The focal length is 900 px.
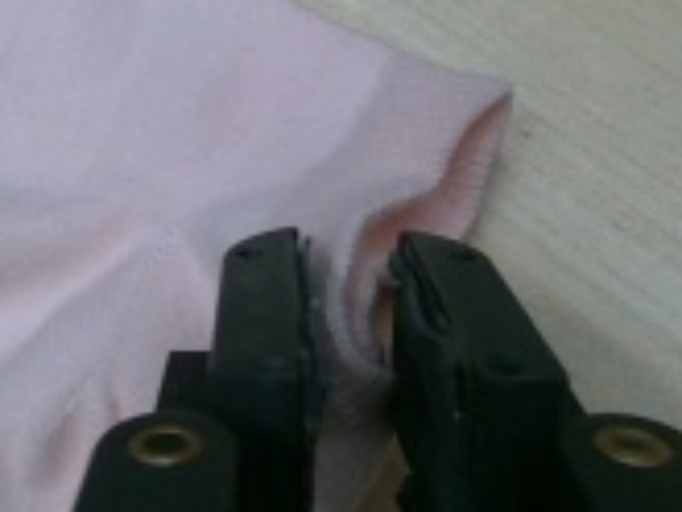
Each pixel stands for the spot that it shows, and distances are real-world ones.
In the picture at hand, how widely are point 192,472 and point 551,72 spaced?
0.092m

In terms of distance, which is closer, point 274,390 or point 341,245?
point 274,390

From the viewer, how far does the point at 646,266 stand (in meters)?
0.125

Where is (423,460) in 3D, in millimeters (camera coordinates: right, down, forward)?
(7, 19, 83)

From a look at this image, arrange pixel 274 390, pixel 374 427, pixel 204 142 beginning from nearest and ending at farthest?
pixel 274 390 → pixel 374 427 → pixel 204 142

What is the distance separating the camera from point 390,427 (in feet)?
0.316

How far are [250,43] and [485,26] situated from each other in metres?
0.037

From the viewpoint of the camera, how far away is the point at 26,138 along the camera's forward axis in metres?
0.127

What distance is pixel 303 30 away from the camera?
0.125 metres

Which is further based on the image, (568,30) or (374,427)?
(568,30)

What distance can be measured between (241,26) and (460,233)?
0.142ft

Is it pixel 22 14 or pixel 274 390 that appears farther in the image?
pixel 22 14

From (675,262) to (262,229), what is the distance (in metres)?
0.058

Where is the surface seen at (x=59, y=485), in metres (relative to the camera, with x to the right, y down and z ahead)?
(-0.032, 0.026, 0.099)

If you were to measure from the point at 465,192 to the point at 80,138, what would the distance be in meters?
0.054

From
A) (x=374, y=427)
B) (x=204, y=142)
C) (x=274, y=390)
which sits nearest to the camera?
(x=274, y=390)

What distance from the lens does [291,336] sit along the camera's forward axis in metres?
0.078

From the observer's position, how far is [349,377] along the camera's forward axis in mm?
96

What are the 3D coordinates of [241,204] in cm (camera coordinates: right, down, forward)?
(-1.3, -0.6, 11.1)

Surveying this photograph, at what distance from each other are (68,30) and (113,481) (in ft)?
0.294

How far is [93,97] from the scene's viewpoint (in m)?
0.127

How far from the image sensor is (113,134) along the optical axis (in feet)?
0.404

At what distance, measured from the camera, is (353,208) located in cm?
10.4
